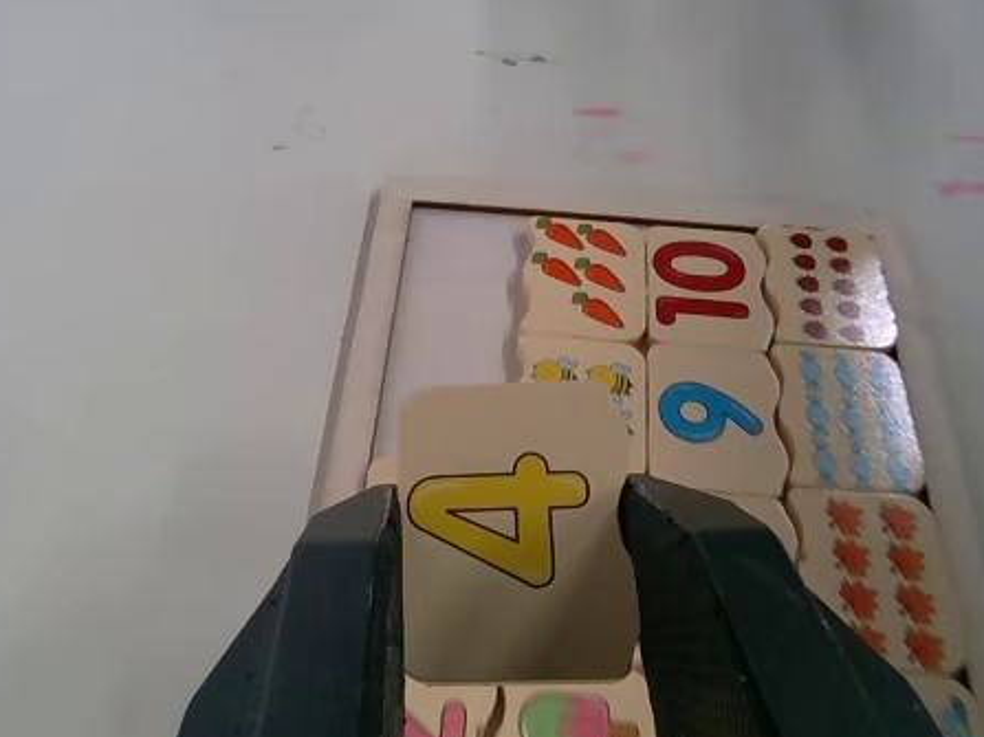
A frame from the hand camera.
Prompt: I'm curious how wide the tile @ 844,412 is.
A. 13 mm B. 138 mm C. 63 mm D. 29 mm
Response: D

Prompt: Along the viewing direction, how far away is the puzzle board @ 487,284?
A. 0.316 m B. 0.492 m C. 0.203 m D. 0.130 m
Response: C

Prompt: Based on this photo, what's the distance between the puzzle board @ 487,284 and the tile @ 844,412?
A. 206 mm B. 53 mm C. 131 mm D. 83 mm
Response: D

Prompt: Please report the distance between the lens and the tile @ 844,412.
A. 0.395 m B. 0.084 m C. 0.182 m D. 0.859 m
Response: C

